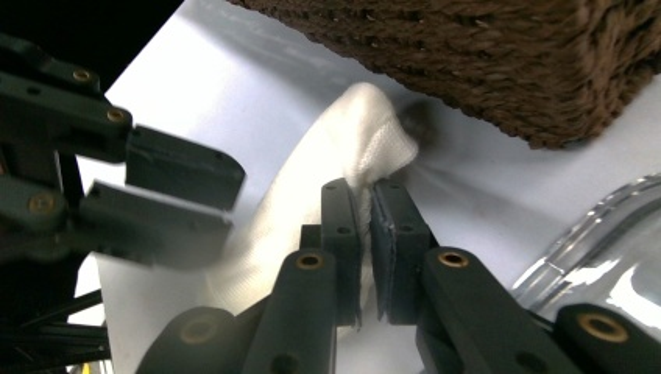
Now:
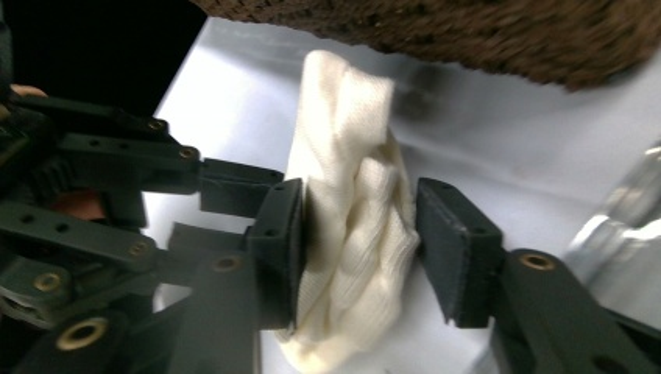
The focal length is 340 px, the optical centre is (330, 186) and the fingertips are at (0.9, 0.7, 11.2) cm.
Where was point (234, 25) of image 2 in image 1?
[221, 4]
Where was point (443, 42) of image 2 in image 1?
[433, 79]
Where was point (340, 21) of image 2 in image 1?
[338, 32]
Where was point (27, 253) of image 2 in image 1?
out of view
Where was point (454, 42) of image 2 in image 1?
[443, 81]
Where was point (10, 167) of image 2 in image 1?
out of view
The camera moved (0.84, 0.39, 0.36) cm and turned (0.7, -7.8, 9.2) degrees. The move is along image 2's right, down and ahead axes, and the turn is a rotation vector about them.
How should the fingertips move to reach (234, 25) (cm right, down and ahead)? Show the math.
In image 1: (221, 4)
Lens distortion: small
Without the rotation = (221, 4) rotated by (-0.7, 7.8, -9.2) degrees = (245, 31)
Disparity in x = 245 − 234 = 11 px
Pixels from centre = 245 − 330 = -85 px
Depth = (focal length × move right − pixels from centre × move ahead) / disparity = (340 × 0.84 − (-85) × 0.36) / 11 = (285.6 − (-30.6)) / 11 = 316.2 / 11 = 28.7 cm
Right of the camera = (x − centre x) × depth / focal length = (234 − 330) × 28.7 / 340 = -8.1 cm
Down from the camera = (y − centre y) × depth / focal length = (25 − 186) × 28.7 / 340 = -13.6 cm
Offset = (right, down, depth) − fingertips = (-8.1, -13.6, 28.7) − (0.9, 0.7, 11.2) = (-9.0, -14.3, 17.5) cm
Between the fingers? no
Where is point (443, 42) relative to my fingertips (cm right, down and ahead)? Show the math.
In image 1: (433, 79)
Lens distortion: small
Without the rotation = (433, 79) rotated by (-0.7, 7.8, -9.2) degrees = (466, 59)
Disparity in x = 466 − 443 = 23 px
Pixels from centre = 466 − 330 = 136 px
Depth = (focal length × move right − pixels from centre × move ahead) / disparity = (340 × 0.84 − 136 × 0.36) / 23 = (285.6 − 48.96) / 23 = 236.64 / 23 = 10.3 cm
Right of the camera = (x − centre x) × depth / focal length = (443 − 330) × 10.3 / 340 = 3.4 cm
Down from the camera = (y − centre y) × depth / focal length = (42 − 186) × 10.3 / 340 = -4.4 cm
Offset = (right, down, depth) − fingertips = (3.4, -4.4, 10.3) − (0.9, 0.7, 11.2) = (2.5, -5.1, -0.9) cm
Between the fingers? no
